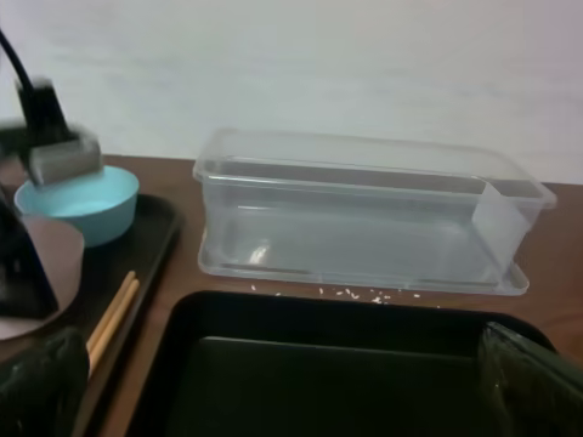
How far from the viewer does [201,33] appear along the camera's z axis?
0.52m

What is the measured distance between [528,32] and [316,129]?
1.003 ft

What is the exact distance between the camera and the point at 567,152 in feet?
2.04

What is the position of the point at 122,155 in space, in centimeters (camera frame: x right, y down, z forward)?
(-26.6, -9.8, 60.6)

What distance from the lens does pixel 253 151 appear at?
0.41 metres

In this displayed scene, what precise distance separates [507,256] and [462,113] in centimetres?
27.3

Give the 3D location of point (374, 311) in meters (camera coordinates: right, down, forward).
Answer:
(0.063, 0.071, 0.303)

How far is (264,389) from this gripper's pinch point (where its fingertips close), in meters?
0.20

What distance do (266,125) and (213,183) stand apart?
285 millimetres

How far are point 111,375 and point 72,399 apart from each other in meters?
0.21

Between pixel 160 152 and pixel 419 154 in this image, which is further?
pixel 160 152

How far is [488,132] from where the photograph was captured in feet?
1.98

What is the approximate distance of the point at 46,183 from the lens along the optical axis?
0.24m

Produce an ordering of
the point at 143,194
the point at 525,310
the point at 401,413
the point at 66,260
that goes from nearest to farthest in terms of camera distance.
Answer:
the point at 401,413 < the point at 66,260 < the point at 525,310 < the point at 143,194

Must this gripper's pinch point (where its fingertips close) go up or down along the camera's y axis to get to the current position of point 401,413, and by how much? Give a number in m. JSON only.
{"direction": "down", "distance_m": 0.098}

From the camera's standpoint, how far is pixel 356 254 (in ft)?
1.39

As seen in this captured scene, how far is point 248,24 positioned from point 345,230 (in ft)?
0.99

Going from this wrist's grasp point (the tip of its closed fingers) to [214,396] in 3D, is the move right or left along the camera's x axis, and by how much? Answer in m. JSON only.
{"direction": "left", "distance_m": 0.048}

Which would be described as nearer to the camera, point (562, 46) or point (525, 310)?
point (525, 310)

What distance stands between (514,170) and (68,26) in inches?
22.74

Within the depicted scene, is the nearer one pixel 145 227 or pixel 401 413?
pixel 401 413

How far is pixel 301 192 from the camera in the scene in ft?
1.10

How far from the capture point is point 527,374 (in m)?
0.07

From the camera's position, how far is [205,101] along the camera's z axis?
56.9 cm

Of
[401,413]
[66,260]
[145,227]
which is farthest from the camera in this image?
[145,227]

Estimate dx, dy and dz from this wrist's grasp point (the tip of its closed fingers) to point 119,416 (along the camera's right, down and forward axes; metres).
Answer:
(-0.106, 0.094, 0.153)

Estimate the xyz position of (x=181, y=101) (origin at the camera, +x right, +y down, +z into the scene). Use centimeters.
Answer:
(-16.1, -17.2, 56.8)
